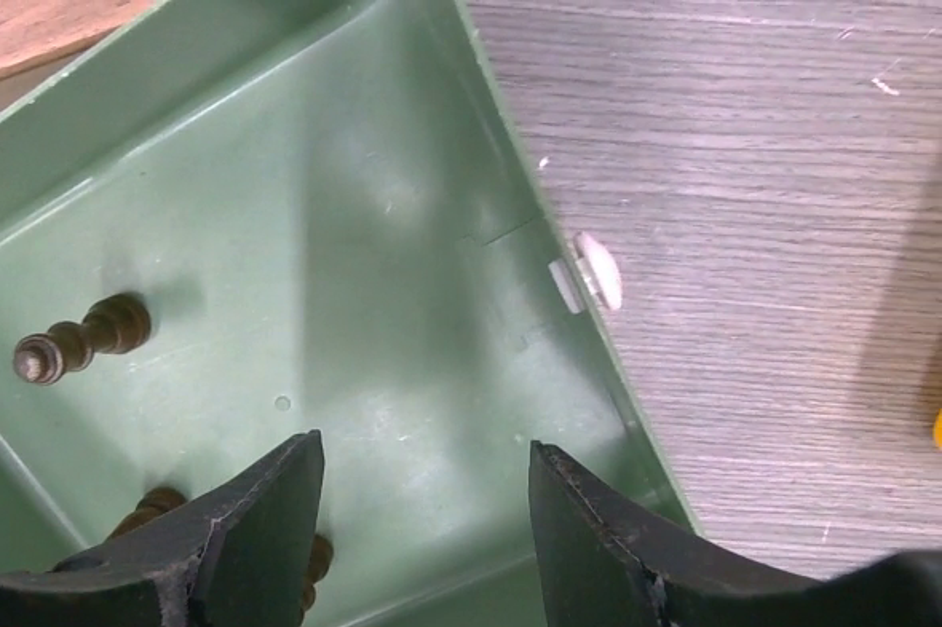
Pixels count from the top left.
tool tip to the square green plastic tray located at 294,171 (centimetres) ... 9.3
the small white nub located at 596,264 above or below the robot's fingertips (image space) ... above
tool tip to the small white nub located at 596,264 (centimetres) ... 8.4
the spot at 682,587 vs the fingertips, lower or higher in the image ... lower
